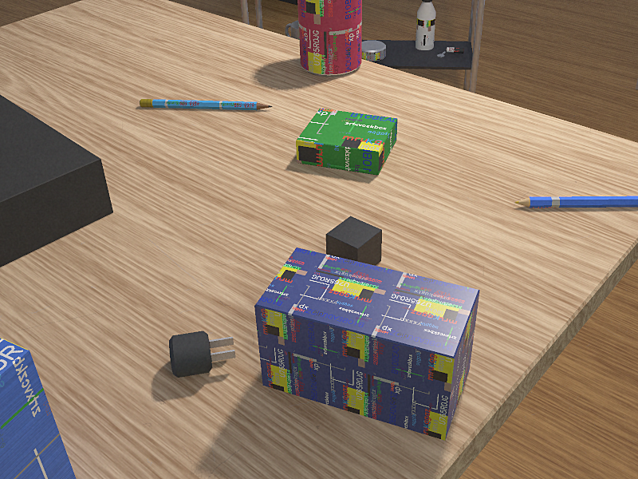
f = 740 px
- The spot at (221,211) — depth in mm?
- 657 millimetres
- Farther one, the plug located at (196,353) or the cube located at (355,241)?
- The cube
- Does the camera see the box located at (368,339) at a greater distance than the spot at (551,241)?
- No
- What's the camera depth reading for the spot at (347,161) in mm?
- 699 millimetres
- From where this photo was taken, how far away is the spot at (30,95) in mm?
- 860 millimetres
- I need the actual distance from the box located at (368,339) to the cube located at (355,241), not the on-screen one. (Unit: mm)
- 148 millimetres
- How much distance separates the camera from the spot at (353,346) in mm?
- 434 millimetres
